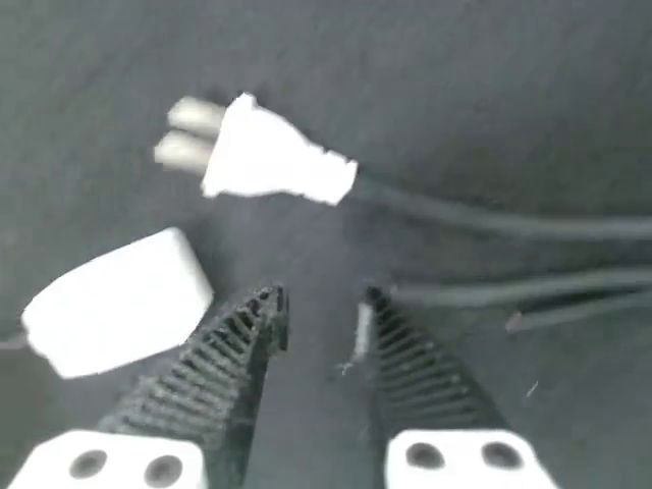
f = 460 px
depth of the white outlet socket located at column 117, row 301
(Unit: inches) Estimated at 6.3 inches.
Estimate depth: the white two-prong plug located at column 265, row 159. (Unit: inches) Roughly 5.7 inches.
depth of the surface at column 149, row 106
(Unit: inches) About 5.7 inches.
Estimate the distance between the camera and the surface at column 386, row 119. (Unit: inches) About 5.5 inches.
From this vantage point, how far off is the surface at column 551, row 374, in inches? The surface at column 551, row 374 sits about 6.5 inches away.
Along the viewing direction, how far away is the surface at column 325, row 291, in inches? It's about 6.3 inches away.
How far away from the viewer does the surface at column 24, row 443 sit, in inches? 7.6 inches from the camera.
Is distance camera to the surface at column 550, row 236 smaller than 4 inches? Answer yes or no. no
